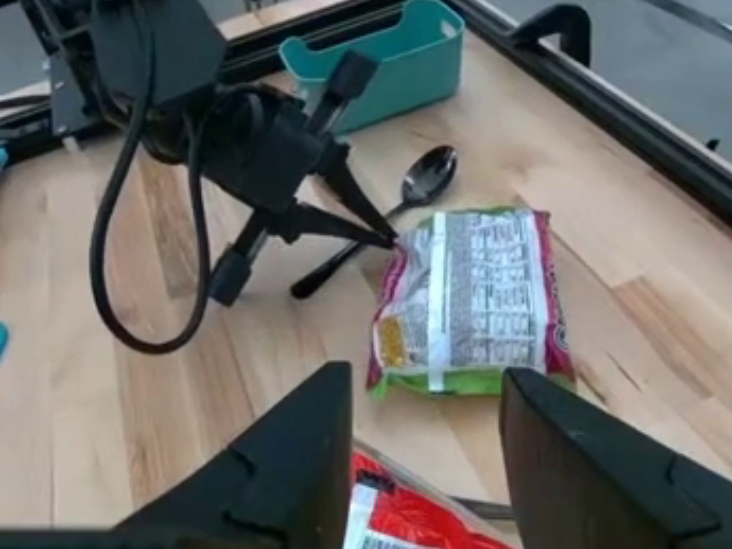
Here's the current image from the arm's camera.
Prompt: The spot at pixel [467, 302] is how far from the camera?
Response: 37.8 centimetres

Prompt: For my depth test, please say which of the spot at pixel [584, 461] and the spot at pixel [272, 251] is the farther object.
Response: the spot at pixel [272, 251]

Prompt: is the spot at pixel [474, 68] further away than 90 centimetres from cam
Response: nope

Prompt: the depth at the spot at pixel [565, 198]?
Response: 49.5 centimetres

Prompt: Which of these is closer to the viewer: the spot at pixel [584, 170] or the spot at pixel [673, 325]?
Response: the spot at pixel [673, 325]

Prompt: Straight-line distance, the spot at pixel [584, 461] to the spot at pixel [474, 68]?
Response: 62.4 centimetres

